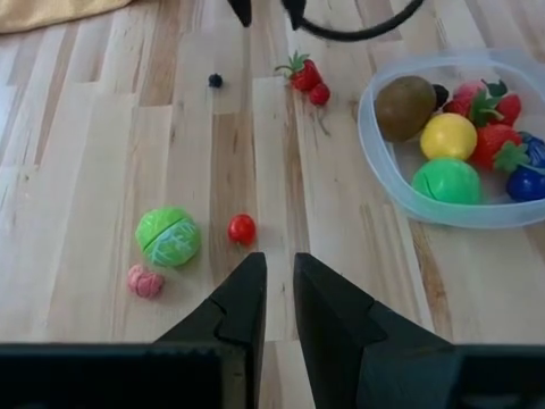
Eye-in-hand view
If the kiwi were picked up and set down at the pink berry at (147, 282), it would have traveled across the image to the left.
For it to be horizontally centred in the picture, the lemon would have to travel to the left.
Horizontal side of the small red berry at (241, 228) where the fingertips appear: right
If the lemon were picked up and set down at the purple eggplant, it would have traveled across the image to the right.
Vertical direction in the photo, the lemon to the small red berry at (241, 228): down.
